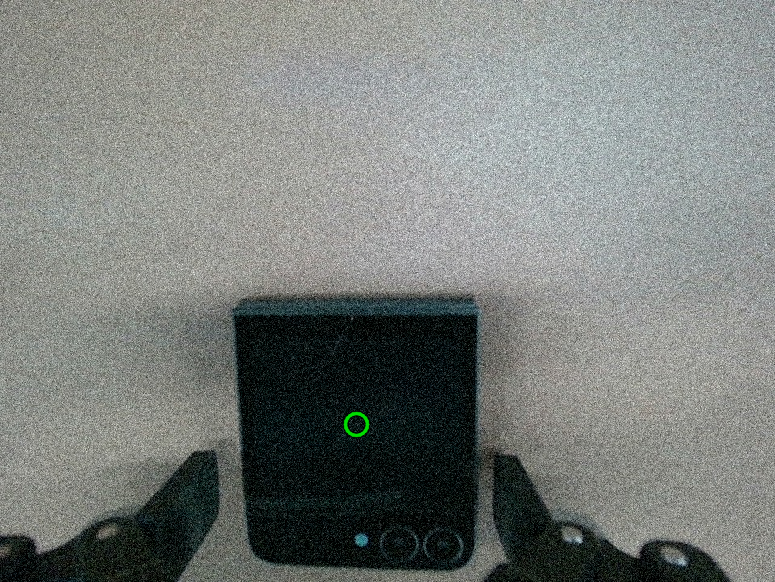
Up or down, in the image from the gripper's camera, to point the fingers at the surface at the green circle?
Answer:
Up, in the camera frame.
